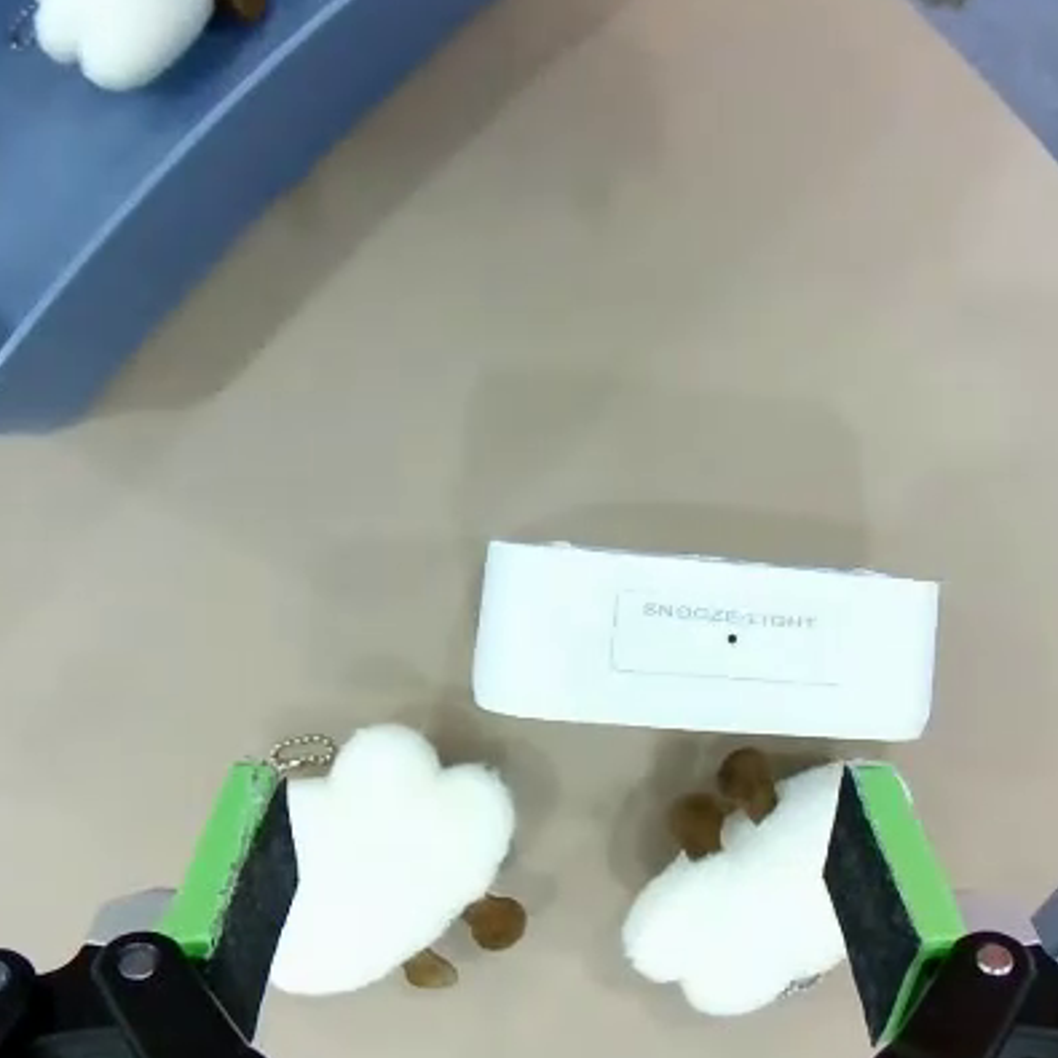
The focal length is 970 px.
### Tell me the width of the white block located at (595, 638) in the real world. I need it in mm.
Close to 47 mm.

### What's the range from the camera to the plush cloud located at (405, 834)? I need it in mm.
It's 293 mm away.

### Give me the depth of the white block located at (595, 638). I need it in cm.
25.8 cm.

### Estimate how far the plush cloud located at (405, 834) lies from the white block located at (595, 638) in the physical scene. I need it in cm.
Best guess: 9.4 cm.

